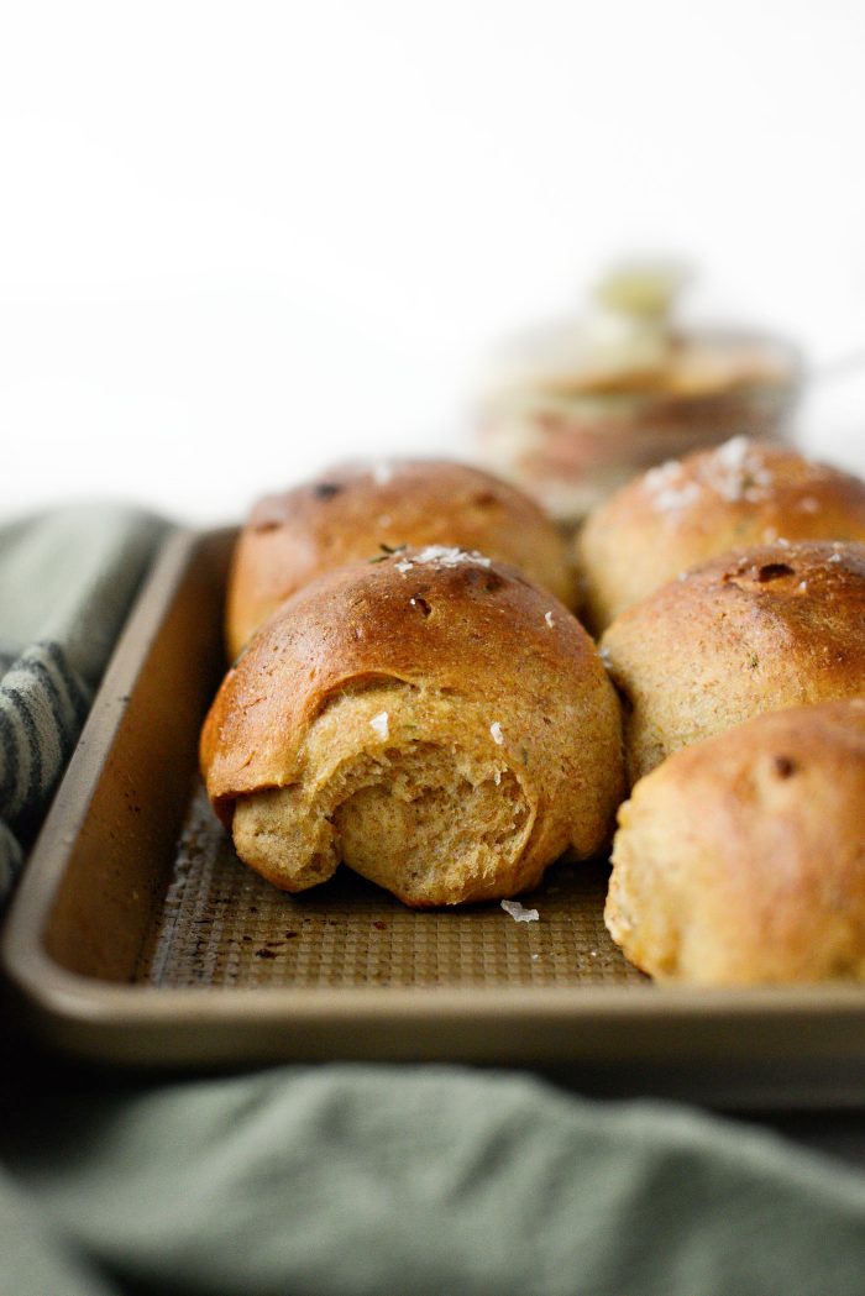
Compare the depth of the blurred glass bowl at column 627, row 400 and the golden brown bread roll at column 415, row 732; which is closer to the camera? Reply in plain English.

The golden brown bread roll, by the look of it.

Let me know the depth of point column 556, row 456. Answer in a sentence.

The camera is 26.2 inches from point column 556, row 456.

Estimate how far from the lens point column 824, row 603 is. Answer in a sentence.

It's 16.4 inches away.

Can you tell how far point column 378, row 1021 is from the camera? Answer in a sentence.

Point column 378, row 1021 sits about 13.2 inches away.

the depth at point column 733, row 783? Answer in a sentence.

I'd estimate 14.3 inches.

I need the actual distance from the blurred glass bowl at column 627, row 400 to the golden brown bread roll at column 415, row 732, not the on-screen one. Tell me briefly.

Around 11.0 inches.

